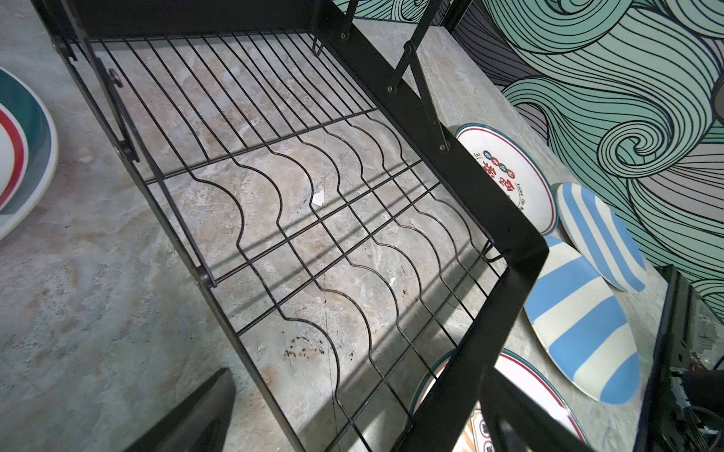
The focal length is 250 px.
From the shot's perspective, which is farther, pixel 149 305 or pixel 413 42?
pixel 413 42

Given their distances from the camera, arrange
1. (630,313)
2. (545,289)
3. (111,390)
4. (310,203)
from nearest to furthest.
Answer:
(111,390), (310,203), (545,289), (630,313)

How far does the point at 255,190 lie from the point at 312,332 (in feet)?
0.424

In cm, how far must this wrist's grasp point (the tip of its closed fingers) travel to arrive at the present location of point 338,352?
11.7

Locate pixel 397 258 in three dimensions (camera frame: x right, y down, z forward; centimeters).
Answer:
(4.1, 2.7, 26.0)

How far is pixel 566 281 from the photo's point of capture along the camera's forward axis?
350 mm

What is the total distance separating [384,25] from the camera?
19.79 inches

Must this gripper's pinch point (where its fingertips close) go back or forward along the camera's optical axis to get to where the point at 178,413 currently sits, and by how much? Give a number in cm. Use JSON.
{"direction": "back", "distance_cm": 2.7}

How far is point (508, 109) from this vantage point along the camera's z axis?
0.553 meters

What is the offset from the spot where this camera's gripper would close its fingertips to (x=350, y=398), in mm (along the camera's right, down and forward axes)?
(-6, 69, 99)

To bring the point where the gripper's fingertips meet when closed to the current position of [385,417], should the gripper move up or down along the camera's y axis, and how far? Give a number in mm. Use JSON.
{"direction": "down", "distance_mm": 85}

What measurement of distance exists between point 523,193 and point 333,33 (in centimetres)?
36.9

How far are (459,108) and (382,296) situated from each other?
0.392 m

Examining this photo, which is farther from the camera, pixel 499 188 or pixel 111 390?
pixel 499 188

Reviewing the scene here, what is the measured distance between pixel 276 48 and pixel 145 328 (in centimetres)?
33.5

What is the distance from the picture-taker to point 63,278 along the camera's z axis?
0.164 metres

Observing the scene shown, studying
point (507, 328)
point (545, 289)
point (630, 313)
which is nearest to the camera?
point (507, 328)

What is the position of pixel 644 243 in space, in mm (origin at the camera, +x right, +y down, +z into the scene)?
(615, 25, 542)

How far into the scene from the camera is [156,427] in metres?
0.064

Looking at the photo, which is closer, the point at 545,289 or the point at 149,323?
the point at 149,323

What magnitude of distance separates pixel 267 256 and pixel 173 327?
0.251 feet

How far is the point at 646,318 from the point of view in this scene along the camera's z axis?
1.300ft

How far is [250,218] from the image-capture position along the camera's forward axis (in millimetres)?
222

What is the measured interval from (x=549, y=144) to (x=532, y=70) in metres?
0.164

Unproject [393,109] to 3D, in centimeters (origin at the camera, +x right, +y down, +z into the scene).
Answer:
(4.6, -14.6, 32.4)

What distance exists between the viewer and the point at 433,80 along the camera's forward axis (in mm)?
481

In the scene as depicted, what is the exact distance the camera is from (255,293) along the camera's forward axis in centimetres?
20.0
